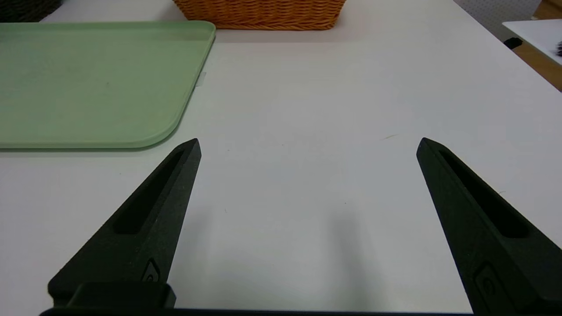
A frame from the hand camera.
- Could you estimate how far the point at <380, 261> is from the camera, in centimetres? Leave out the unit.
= 17.7
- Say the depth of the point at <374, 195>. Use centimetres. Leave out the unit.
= 21.2
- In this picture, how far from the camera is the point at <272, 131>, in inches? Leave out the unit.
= 10.5
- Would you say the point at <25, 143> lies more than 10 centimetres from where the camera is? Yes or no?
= Yes.
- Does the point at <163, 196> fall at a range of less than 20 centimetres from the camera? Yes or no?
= Yes.
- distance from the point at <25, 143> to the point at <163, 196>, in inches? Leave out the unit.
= 9.8
